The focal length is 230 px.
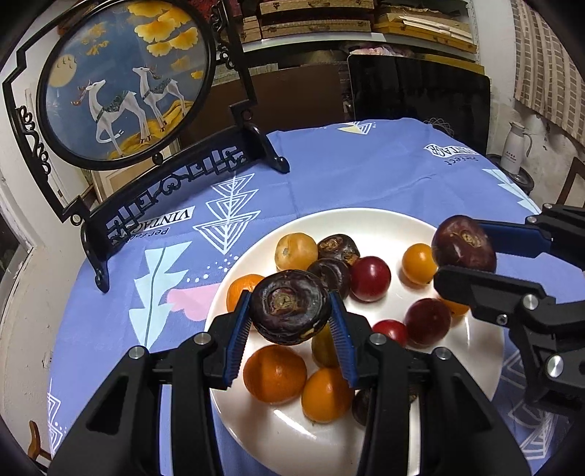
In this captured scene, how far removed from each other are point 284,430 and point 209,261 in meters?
0.205

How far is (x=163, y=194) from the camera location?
0.340 metres

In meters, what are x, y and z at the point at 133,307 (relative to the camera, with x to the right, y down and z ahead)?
(-0.204, 0.087, 0.233)

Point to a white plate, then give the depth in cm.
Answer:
(365, 215), 23.0 cm

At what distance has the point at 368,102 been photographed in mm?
865

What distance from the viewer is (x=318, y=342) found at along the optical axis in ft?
0.471

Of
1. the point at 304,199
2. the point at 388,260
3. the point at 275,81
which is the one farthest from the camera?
the point at 275,81

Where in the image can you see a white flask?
(516,146)

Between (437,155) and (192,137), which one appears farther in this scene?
(192,137)

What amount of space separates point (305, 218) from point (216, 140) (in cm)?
23.9

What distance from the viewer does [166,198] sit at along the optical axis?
34.9cm

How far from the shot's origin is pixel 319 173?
1.189 ft

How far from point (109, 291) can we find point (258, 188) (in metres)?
0.301

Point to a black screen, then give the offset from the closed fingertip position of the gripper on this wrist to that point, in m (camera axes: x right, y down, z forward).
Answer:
[420, 99], offset (0.654, -0.739, 0.686)

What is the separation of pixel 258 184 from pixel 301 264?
0.220 metres

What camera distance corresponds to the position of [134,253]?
301 mm

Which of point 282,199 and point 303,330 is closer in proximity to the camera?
point 303,330

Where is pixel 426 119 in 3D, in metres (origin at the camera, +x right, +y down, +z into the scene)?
(0.707, -0.627, 0.879)

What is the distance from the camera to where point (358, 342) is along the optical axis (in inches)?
3.01

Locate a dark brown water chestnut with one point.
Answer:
(288, 293)

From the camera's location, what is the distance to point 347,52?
2.664 ft
